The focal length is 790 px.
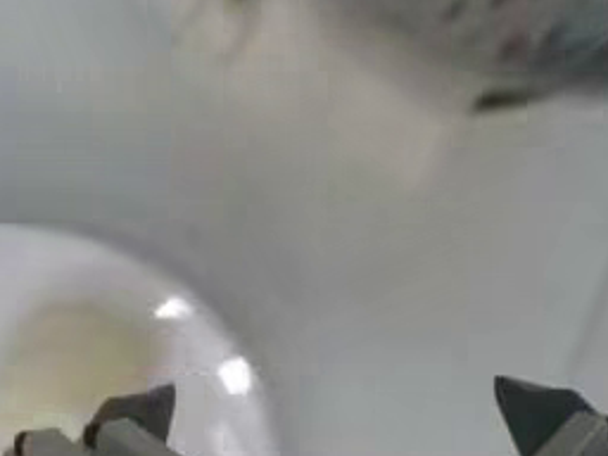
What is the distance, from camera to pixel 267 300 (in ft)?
1.487

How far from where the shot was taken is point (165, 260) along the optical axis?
42.8 cm

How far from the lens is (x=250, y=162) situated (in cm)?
44.2

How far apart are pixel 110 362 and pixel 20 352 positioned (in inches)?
1.79

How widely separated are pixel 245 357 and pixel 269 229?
7.6 centimetres

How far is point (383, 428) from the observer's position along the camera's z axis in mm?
491

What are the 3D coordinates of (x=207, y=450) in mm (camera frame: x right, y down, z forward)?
(-53, 122, 434)

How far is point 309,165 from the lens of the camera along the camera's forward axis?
456mm

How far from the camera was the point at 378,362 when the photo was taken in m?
0.485

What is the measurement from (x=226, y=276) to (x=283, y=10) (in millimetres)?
230

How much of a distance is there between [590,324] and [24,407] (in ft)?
1.220

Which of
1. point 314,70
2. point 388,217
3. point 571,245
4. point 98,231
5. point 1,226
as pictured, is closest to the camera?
point 314,70

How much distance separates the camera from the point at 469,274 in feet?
1.656

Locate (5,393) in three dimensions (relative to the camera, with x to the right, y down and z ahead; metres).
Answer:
(-0.151, 0.084, 0.398)

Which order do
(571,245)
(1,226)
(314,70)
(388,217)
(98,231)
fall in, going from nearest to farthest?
(314,70) < (1,226) < (98,231) < (388,217) < (571,245)

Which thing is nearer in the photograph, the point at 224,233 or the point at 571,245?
the point at 224,233

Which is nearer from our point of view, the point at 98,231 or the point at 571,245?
the point at 98,231

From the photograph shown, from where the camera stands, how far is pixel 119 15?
0.407m

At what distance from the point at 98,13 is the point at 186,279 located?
14.8 cm

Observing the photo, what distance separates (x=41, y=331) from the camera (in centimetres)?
39.9

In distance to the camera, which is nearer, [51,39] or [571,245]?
[51,39]

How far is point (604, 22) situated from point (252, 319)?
0.242 m

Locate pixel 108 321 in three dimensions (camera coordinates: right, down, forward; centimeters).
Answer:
(-10.1, 4.8, 40.6)
